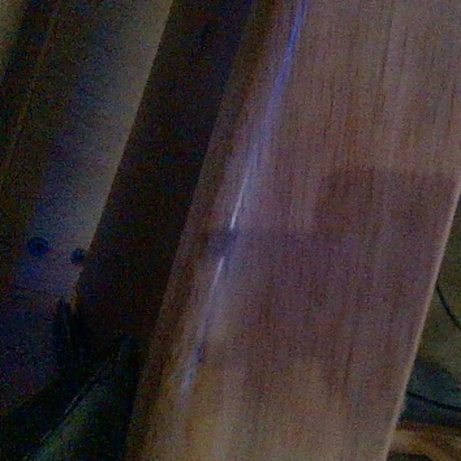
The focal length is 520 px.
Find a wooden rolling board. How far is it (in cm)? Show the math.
Pixel: (306, 267)
Endpoints: (192, 203), (437, 271)
Size in pixels = sqrt((437 - 192)**2 + (271 - 203)**2) = 254 px
True size ~ 4.5 cm
Depth = focal length * true size / size in pixels = 520 * 4.5 / 254 = 9.2 cm
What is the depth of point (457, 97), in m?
0.093
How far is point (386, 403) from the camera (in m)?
0.093
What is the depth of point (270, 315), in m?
0.085
